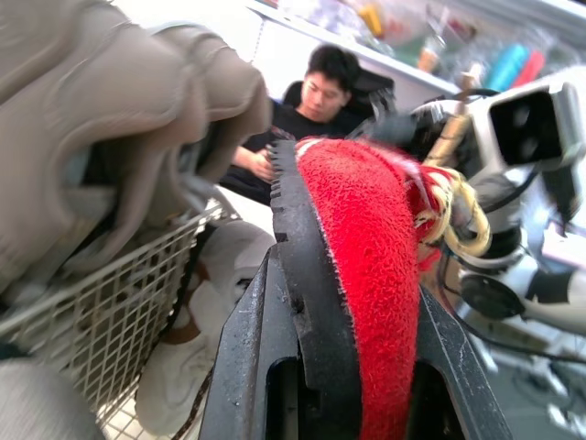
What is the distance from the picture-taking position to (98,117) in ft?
0.389

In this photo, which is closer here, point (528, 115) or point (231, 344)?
point (231, 344)

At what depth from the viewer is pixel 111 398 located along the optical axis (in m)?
0.257

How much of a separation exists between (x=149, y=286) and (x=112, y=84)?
0.147 metres

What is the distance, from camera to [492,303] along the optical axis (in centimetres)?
38.9

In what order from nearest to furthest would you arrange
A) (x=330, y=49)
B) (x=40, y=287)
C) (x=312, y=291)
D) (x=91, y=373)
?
1. (x=312, y=291)
2. (x=40, y=287)
3. (x=91, y=373)
4. (x=330, y=49)

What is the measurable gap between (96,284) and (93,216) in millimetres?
39

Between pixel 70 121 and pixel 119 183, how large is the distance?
0.058 m

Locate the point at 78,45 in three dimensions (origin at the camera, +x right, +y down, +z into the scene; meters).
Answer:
(-0.072, -0.058, 0.119)

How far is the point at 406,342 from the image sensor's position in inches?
2.32

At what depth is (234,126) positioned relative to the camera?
0.691 ft

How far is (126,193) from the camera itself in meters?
0.171

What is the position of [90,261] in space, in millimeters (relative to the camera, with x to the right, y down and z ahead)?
(-94, 20, 165)

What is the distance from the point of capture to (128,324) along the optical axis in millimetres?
229

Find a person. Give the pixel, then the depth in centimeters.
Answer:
(320, 86), 121.5 centimeters

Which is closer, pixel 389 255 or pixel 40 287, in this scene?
pixel 389 255

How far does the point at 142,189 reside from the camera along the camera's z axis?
0.174 metres

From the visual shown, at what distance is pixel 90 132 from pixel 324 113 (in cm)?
123.0
